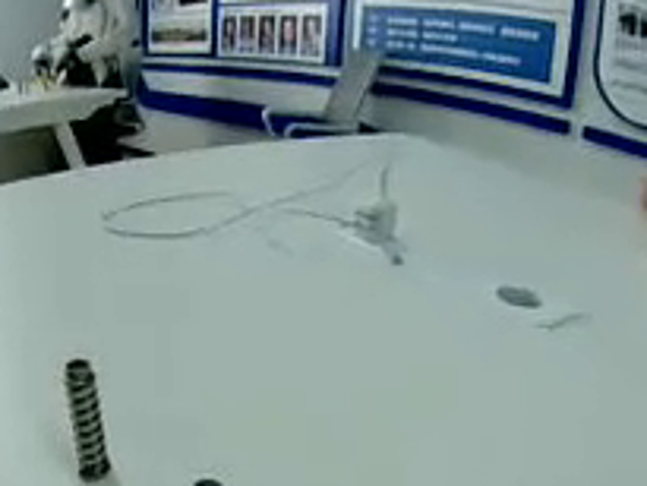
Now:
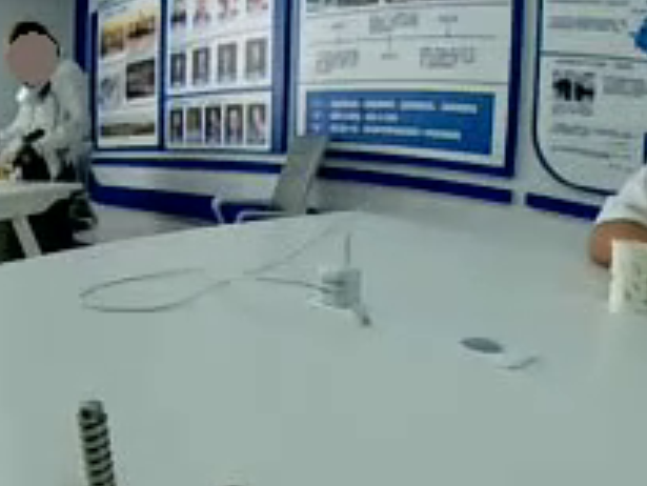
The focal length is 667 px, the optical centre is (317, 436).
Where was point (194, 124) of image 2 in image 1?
[247, 33]
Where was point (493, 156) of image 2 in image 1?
[552, 85]
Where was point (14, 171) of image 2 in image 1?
[58, 77]
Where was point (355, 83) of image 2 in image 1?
[413, 1]
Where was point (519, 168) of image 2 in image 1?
[577, 100]
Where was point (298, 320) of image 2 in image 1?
[326, 255]
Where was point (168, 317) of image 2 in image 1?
[193, 245]
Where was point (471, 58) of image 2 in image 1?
out of view
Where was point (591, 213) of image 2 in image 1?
out of view
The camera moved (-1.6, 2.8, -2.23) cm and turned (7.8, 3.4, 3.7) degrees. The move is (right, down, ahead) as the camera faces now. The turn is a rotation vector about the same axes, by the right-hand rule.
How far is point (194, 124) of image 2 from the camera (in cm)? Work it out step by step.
Same point in image 1: (247, 33)
Lens distortion: too large to triangulate
Depth by eye ≈ 342.2 cm
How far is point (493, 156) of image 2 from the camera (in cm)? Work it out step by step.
Same point in image 1: (552, 85)
Lens distortion: too large to triangulate
Depth by eye ≈ 225.5 cm
